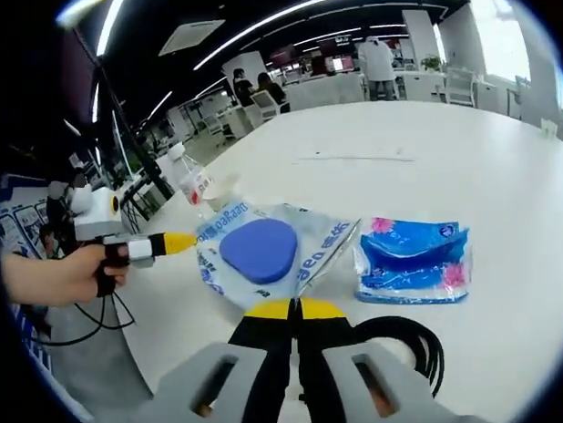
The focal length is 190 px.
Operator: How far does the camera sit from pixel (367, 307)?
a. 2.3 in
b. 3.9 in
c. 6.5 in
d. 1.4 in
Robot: c
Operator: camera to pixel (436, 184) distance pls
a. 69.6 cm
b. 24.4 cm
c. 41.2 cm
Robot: b
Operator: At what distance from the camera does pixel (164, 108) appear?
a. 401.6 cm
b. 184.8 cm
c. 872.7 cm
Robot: a
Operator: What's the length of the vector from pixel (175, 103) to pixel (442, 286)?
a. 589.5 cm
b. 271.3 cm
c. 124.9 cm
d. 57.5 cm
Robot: a
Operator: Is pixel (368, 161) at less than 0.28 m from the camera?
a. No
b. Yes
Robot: a
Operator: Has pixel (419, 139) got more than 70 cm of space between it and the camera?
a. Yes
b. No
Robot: b
